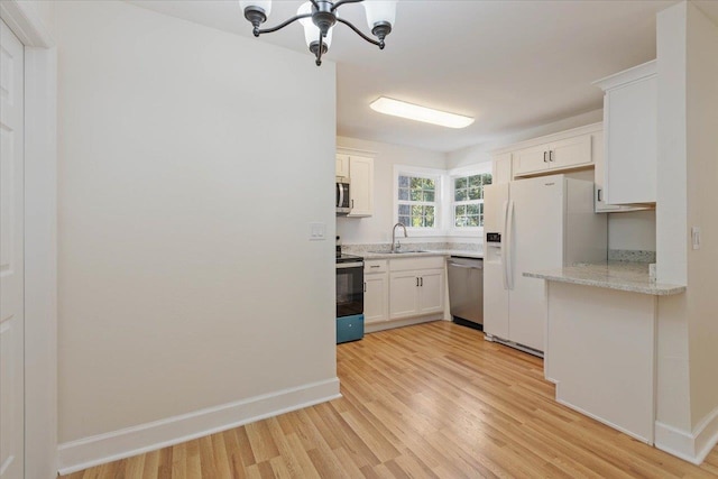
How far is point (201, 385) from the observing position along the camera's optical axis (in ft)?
6.59

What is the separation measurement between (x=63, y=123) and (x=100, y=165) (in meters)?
0.24

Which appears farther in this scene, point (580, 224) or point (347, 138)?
point (347, 138)

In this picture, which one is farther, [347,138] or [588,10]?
[347,138]

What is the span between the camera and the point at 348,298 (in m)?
3.60

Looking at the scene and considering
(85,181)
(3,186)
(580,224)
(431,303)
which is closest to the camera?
(3,186)

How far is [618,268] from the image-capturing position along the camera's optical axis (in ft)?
8.30

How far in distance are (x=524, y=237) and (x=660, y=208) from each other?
4.75ft

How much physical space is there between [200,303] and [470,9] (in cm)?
227

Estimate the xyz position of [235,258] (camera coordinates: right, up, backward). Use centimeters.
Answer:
(-77, -12, -210)

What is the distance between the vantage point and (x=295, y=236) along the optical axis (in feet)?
7.52

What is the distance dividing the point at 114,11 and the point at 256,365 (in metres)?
2.14

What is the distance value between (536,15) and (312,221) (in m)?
1.80

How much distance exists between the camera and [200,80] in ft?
6.54

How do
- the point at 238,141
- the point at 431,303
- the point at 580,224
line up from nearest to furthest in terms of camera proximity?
the point at 238,141 → the point at 580,224 → the point at 431,303

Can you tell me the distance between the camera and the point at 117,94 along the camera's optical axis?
1790mm

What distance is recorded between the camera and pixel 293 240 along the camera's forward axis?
2.29m

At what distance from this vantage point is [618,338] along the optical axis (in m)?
2.02

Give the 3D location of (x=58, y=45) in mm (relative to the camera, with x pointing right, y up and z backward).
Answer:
(-1479, 956, -1660)

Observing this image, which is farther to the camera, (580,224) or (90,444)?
(580,224)

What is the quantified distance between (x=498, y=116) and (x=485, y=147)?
3.51 ft

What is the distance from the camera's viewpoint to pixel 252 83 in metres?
2.15

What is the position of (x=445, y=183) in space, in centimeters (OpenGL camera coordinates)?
(134, 87, -521)
